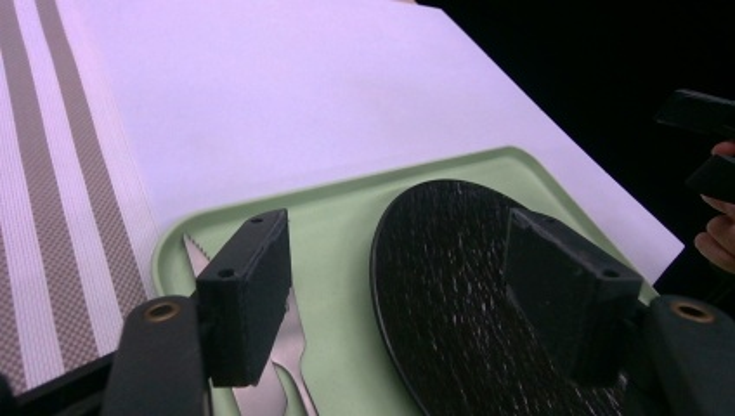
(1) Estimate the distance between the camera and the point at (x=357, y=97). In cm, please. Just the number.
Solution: 36.2
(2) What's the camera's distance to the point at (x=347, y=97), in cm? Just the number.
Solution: 35.4
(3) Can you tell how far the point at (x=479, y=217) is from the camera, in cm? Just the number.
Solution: 29.6
